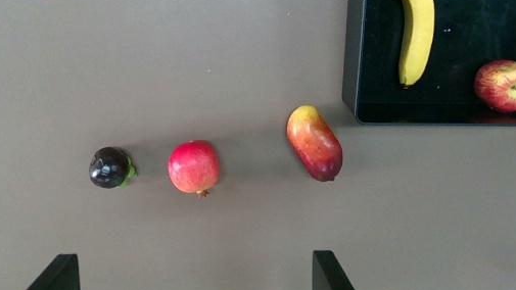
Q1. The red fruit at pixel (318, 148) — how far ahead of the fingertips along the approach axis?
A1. Something like 40.8 cm.

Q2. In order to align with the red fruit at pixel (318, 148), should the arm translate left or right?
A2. Hmm, right.

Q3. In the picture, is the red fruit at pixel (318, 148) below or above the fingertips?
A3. The red fruit at pixel (318, 148) appears above the fingertips in the picture.

